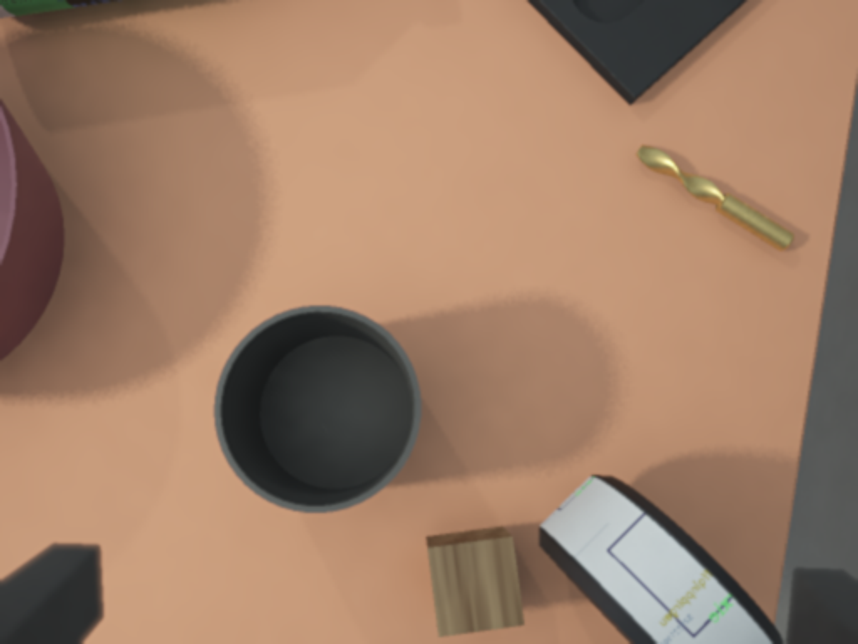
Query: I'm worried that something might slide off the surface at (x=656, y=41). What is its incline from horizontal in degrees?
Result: 0
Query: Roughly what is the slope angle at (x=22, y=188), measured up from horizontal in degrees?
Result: 81
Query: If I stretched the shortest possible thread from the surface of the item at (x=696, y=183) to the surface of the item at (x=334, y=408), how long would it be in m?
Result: 0.132
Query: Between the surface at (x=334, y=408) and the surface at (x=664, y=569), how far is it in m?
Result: 0.139
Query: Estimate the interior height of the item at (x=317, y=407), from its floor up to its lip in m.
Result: 0.062
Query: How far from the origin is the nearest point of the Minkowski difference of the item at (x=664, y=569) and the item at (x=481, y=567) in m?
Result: 0.009
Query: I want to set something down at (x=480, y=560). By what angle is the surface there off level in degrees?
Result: 0
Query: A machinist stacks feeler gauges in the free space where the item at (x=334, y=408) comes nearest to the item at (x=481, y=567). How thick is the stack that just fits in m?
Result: 0.028
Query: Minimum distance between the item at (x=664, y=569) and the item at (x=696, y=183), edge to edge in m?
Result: 0.124
